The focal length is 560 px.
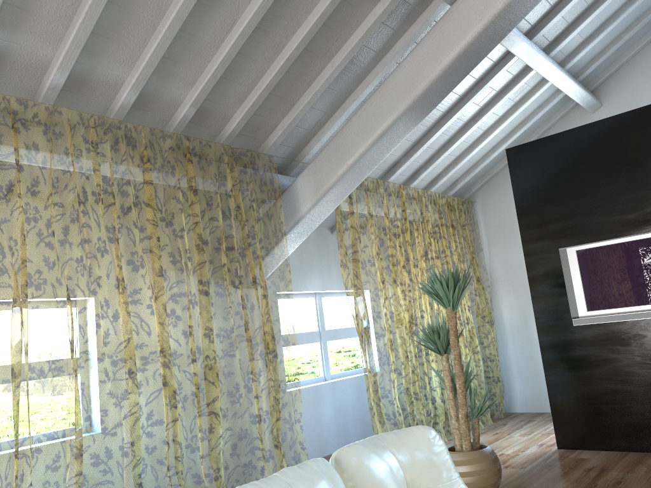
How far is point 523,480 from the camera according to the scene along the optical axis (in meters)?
3.93

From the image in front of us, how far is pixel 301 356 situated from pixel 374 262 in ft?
19.3

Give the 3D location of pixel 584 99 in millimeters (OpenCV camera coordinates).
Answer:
(2659, -1484, 5787)

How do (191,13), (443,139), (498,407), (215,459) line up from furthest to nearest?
(498,407)
(215,459)
(443,139)
(191,13)

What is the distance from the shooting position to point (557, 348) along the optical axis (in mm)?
4702

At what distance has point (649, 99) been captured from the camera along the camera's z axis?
584 centimetres

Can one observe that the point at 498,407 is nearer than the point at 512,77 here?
No

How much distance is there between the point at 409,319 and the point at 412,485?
1473 centimetres

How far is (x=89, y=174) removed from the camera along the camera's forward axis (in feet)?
27.6

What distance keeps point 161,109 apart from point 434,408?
9739 mm

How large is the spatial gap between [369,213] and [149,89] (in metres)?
12.6

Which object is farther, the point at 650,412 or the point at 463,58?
the point at 650,412

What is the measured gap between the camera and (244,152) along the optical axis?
9528 mm

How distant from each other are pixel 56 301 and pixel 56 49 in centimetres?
470

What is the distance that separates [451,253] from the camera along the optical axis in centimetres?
1342

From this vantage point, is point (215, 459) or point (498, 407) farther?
point (498, 407)

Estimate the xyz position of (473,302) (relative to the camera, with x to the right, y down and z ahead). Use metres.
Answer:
(3.53, 1.39, 13.45)

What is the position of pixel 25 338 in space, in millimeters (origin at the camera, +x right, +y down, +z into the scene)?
(-7226, 2291, 13591)

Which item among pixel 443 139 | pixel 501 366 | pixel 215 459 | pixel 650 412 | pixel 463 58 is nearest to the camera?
pixel 463 58

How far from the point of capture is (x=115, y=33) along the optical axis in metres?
3.08

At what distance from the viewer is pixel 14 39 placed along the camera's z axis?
285cm

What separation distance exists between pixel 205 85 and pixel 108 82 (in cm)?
58

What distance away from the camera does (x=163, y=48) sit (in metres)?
3.22
